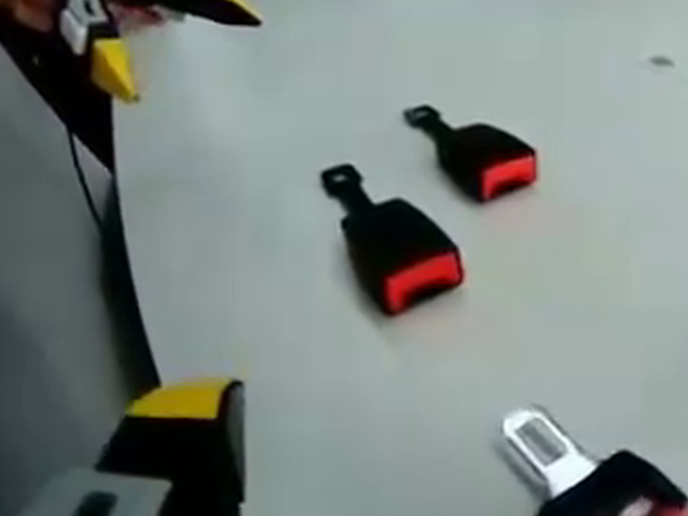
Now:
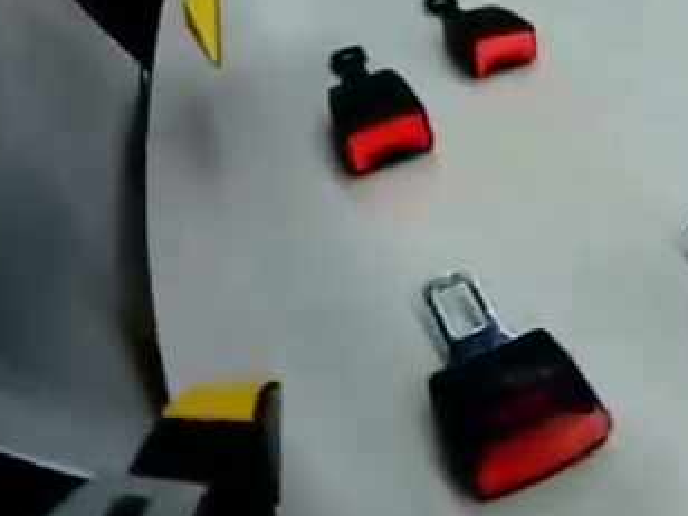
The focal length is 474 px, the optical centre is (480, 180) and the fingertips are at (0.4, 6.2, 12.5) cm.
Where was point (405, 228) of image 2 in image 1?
[454, 366]
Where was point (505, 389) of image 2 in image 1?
[609, 509]
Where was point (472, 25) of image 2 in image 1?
[470, 147]
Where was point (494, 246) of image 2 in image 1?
[542, 373]
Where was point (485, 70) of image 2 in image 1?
[491, 194]
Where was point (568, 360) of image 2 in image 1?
[657, 473]
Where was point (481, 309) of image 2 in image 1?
[560, 437]
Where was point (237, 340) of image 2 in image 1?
[334, 501]
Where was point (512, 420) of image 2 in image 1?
out of view
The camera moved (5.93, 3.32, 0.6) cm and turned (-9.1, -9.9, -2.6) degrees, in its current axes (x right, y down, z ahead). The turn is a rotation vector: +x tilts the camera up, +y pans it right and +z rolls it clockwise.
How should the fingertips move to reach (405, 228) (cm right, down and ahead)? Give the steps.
Match in image 1: (454, 366)
Lens distortion: small
Corrected for the turn = (454, 366) rotated by (9.1, 9.9, 2.6) degrees = (529, 285)
Disparity in x = 529 − 405 = 124 px
Pixels from centre = 529 − 480 = 49 px
Depth = (focal length × move right − pixels from centre × move ahead) / disparity = (474 × 5.93 − 49 × 0.6) / 124 = (2810.82 − 29.4) / 124 = 2781.42 / 124 = 22.4 cm
Right of the camera = (x − centre x) × depth / focal length = (405 − 480) × 22.4 / 474 = -3.5 cm
Down from the camera = (y − centre y) × depth / focal length = (228 − 180) × 22.4 / 474 = 2.3 cm
Offset = (right, down, depth) − fingertips = (-3.5, 2.3, 22.4) − (0.4, 6.2, 12.5) = (-3.9, -3.9, 9.9) cm
Would the fingertips close on that exact spot? no
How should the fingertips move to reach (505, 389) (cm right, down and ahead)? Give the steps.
Match in image 1: (609, 509)
Lens distortion: too large to triangulate
Depth by eye ≈ 13.2 cm
Right of the camera ≈ 0.8 cm
Down from the camera ≈ 6.3 cm
Offset = (right, down, depth) − fingertips = (0.8, 6.3, 13.2) − (0.4, 6.2, 12.5) = (0.4, 0.1, 0.7) cm
Would the fingertips close on that exact spot? maybe
